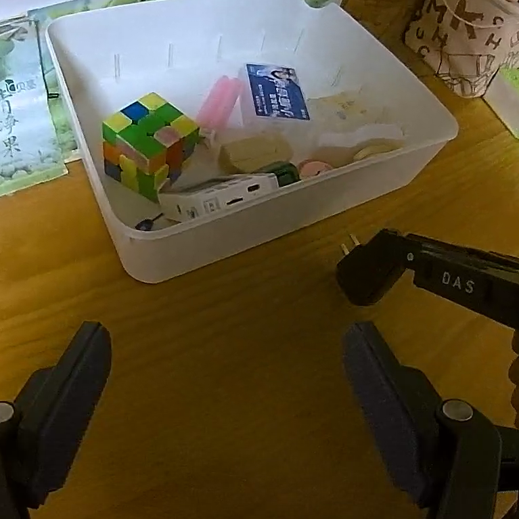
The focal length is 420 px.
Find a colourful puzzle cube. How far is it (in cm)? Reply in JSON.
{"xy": [148, 145], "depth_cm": 29.4}
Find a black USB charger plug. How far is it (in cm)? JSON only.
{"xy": [369, 273], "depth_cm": 27.8}
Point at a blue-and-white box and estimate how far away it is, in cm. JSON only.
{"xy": [275, 93], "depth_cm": 38.1}
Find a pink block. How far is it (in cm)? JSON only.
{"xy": [221, 100], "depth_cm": 38.0}
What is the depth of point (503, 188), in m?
0.430
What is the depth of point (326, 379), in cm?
27.5
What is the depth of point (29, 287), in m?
0.277
